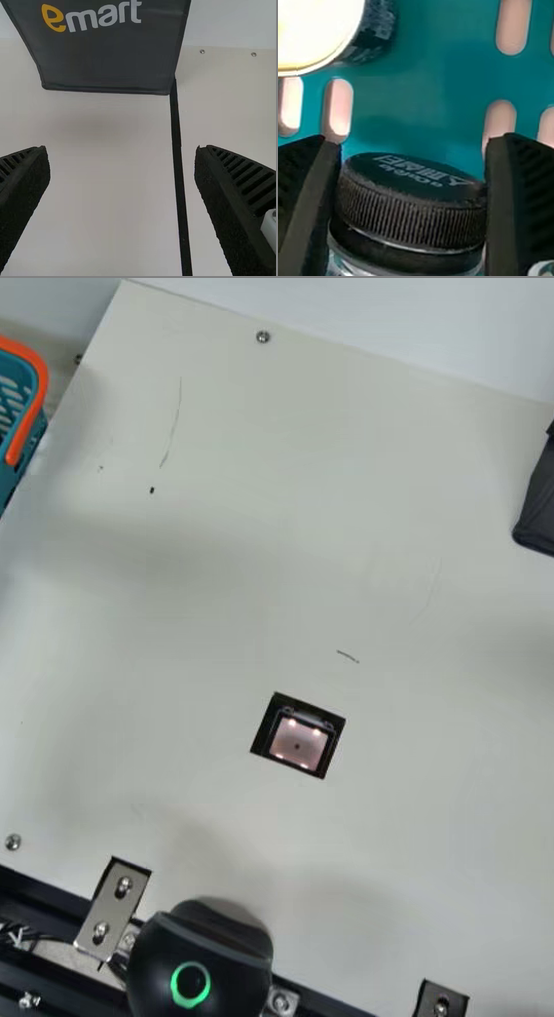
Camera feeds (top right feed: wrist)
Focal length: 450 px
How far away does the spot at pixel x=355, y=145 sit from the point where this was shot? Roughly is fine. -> The spot at pixel x=355, y=145 lies at roughly 16cm from the camera.
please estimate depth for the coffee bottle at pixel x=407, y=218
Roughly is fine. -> The coffee bottle at pixel x=407, y=218 has a depth from the camera of 10cm.
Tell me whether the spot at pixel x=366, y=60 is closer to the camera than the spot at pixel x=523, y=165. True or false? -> False
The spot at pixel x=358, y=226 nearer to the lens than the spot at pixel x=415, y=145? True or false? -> True
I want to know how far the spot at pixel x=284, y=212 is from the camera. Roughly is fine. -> The range from the camera to the spot at pixel x=284, y=212 is 9cm.
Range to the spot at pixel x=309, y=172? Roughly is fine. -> Relative to the camera, the spot at pixel x=309, y=172 sits at a depth of 11cm.
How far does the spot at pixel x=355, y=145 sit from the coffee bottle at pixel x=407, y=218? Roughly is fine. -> The straight-line distance between the coffee bottle at pixel x=407, y=218 and the spot at pixel x=355, y=145 is 6cm.
